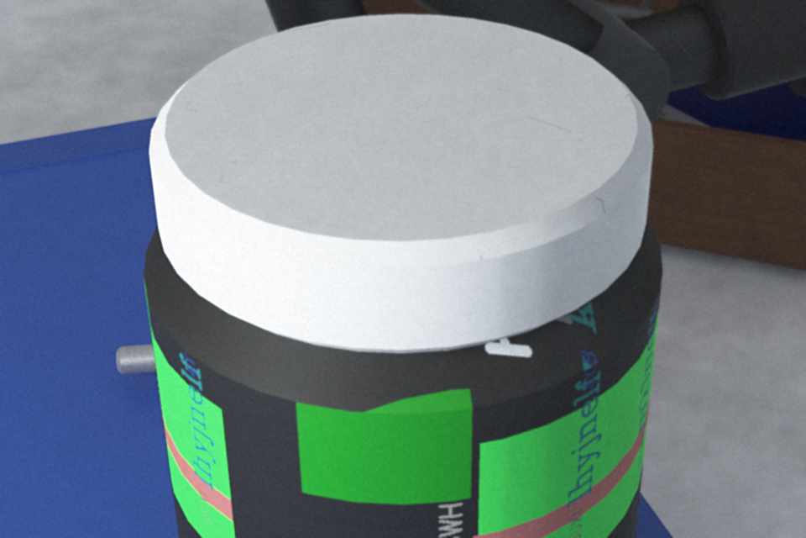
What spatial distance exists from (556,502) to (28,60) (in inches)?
62.17

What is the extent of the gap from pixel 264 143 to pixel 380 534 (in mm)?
49

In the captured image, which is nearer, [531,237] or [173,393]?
[531,237]

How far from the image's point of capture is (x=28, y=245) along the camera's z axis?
387 mm

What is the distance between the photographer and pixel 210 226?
166 mm

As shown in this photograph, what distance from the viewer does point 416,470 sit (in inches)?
6.76

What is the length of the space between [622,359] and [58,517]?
0.162 m

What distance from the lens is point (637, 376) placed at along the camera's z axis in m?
0.185

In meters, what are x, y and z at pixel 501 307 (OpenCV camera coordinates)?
(0.011, 0.004, 0.164)

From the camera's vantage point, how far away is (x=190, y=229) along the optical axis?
0.170m

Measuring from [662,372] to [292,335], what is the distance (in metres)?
1.053

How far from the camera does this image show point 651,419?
114.6cm

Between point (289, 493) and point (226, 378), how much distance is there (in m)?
0.016

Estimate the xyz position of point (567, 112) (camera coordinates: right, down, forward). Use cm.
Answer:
(2.0, -1.9, 18.3)

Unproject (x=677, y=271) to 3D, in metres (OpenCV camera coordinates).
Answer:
(0.242, 0.003, 1.312)

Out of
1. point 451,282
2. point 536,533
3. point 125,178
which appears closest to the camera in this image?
point 451,282

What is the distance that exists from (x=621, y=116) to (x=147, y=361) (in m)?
0.177

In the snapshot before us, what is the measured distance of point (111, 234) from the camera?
391 millimetres

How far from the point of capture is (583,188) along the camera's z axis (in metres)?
0.168

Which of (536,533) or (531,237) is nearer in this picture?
(531,237)

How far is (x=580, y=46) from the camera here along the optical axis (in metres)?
0.857

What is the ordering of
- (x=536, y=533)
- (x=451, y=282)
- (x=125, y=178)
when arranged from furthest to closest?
1. (x=125, y=178)
2. (x=536, y=533)
3. (x=451, y=282)

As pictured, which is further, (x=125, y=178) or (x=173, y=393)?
(x=125, y=178)
